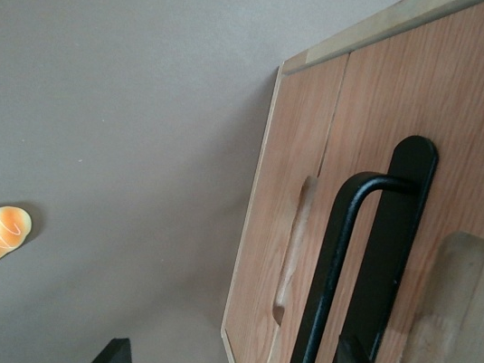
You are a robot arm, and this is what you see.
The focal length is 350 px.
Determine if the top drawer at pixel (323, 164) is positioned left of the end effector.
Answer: No.
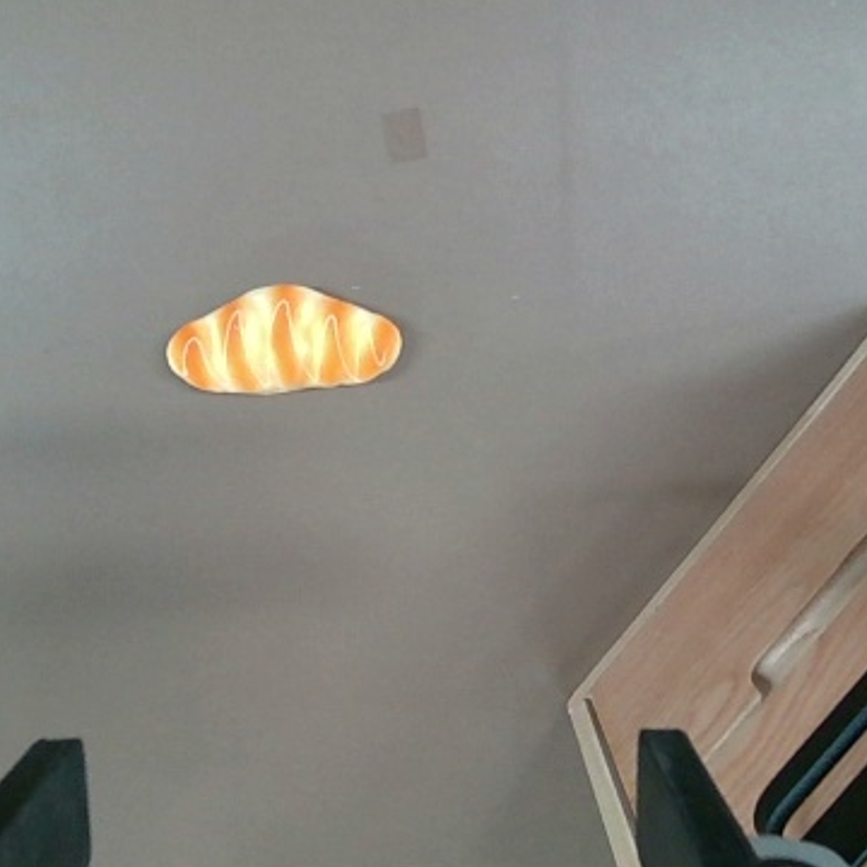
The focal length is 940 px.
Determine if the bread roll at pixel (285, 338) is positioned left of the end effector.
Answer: Yes.
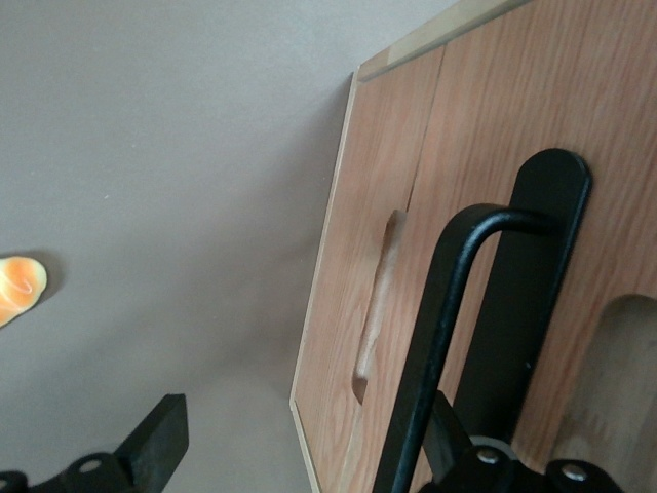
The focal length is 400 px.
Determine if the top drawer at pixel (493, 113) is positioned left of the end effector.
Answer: No.
